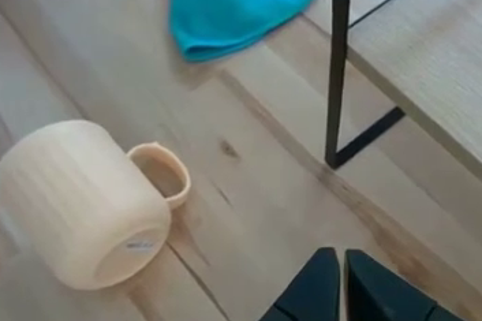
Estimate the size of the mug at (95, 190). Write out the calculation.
Physical size ≈ 11.0 cm
Endpoints: (45, 127), (151, 260)
Size in pixels = √((151 − 45)² + (260 − 127)²) = 170 px
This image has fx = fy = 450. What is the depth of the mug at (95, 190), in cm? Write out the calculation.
Distance from the camera = focal length × physical size / size in pixels = 450 × 11.0 / 170 = 29.1 cm
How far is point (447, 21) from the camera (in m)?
0.227
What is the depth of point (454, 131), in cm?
20.3
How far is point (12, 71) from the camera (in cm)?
40.6
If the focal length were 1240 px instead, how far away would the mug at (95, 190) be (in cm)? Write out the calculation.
Distance from the camera = focal length × physical size / size in pixels = 1240 × 11.0 / 170 = 80.2 cm
